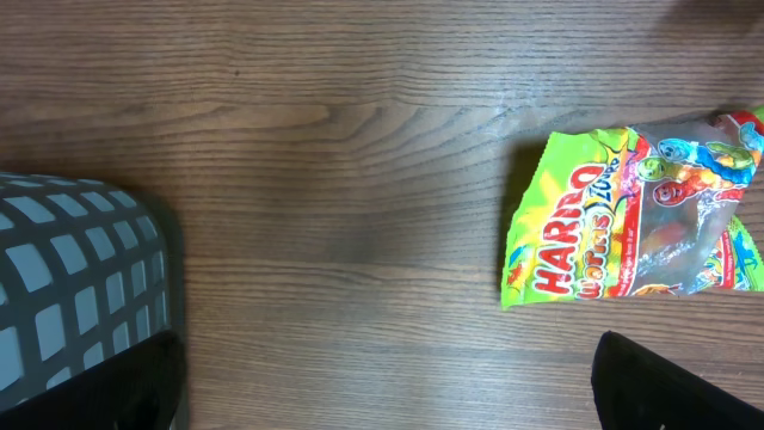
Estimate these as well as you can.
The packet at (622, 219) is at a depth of 265 millimetres.
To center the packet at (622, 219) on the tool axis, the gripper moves 165 millimetres right and 46 millimetres down.
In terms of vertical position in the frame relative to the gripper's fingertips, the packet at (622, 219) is further up.
